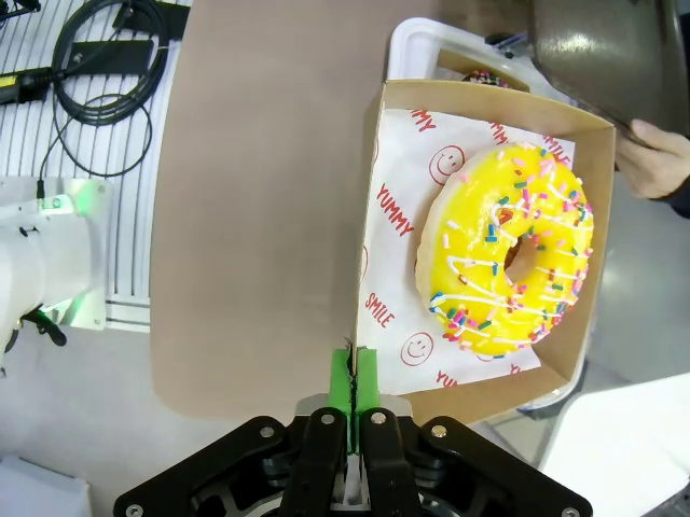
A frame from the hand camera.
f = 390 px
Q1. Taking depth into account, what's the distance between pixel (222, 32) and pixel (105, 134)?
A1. 26.2 centimeters.

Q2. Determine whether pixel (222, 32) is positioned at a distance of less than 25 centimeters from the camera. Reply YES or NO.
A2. NO.

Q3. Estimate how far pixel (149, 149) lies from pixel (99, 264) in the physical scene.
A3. 19.5 centimeters.

